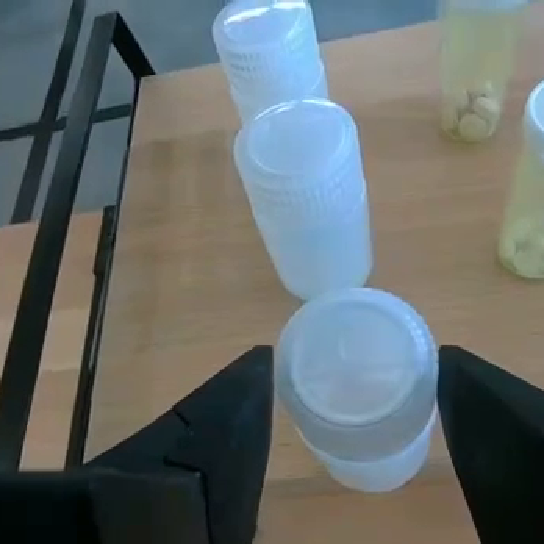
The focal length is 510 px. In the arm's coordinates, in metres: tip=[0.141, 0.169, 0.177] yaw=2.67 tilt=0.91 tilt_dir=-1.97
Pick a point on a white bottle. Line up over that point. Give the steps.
White bottle: pixel (354, 383)
Spot straight below the gripper: (353, 374)
Gap right in the image ≈ 0.000 m
Gap up in the image ≈ -0.008 m
Image right, in the arm's axes = (cos(yaw), sin(yaw)) = (cos(2.67), sin(2.67)) = (-0.891, 0.454)
Image up, in the arm's axes = (-sin(yaw), cos(yaw)) = (-0.454, -0.891)
Move = gap right × image right + gap up × image up = 0.000 × (-0.891, 0.454) + (-0.008) × (-0.454, -0.891) = (0.004, 0.007) m
Target = tip + move = (0.141, 0.169) + (0.004, 0.007) = (0.145, 0.176) m
Length of the move = √(0.004² + 0.007²) = 0.008 m
Lined up to begin with (within 0.02 m)? 0.008 < 0.02, so yes
